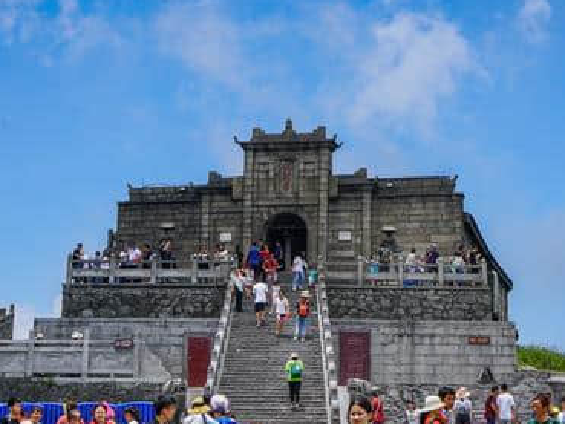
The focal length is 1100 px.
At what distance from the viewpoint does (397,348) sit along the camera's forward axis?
1122 inches

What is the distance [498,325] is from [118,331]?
32.6 feet

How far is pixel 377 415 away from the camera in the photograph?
1934cm

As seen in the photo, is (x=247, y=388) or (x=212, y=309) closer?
(x=247, y=388)

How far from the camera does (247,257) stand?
33535 millimetres

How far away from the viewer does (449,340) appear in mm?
28442

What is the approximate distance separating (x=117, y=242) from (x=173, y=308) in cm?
733

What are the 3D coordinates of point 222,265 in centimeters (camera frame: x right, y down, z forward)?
(-172, 155, 3185)

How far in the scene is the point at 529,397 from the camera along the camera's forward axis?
2767 cm

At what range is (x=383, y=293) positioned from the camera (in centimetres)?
3120

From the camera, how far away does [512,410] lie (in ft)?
68.2

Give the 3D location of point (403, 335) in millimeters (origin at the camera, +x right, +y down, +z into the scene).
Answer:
(3133, 3210, 28509)

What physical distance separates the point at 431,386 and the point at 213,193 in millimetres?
12237

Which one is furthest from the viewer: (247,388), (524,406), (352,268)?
(352,268)

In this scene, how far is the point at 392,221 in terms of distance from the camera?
3603cm

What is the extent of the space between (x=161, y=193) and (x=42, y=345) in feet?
40.1

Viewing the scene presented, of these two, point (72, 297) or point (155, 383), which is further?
point (72, 297)

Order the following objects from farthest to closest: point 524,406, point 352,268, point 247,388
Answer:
point 352,268 > point 524,406 > point 247,388

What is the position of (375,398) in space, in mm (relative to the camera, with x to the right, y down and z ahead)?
(1628, 3251, 19221)

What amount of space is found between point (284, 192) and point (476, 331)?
1002 centimetres

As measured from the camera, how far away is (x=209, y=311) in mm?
31212

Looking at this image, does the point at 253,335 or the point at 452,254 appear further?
the point at 452,254

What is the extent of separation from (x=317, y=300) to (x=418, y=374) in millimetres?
3198
